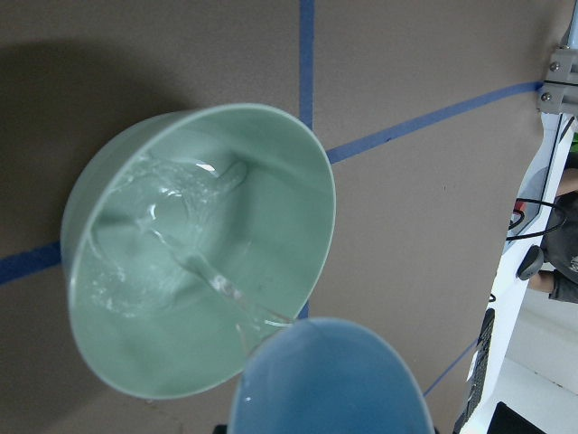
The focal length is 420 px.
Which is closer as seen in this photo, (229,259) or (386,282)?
(229,259)

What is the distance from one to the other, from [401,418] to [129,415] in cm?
13.5

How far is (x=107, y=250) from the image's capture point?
0.167 m

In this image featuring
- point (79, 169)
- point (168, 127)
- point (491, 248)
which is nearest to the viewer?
point (168, 127)

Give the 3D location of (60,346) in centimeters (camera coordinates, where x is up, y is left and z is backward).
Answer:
(-5.4, 9.5, -17.2)

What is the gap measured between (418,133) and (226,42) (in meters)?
0.185

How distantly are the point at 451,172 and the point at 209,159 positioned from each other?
26.3 cm

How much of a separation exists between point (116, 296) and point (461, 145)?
0.318 metres

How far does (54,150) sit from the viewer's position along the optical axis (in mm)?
147

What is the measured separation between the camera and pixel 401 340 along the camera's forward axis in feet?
1.408

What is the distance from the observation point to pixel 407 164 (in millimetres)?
319

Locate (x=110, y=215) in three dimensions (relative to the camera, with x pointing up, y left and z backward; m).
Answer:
(0.000, 0.070, -0.164)

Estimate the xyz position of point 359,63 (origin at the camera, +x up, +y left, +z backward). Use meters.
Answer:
(0.088, -0.041, -0.243)

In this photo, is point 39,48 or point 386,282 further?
point 386,282

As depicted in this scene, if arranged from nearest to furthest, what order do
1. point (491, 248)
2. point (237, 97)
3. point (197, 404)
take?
point (237, 97) < point (197, 404) < point (491, 248)

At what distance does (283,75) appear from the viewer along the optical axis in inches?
8.13

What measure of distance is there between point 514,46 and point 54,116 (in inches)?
15.41

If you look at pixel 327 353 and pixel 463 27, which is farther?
pixel 463 27

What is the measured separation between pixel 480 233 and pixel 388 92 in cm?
28.8

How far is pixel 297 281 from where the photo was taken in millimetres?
208

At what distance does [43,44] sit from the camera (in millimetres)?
134

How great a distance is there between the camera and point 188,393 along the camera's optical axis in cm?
16.6

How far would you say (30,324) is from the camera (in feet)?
0.527
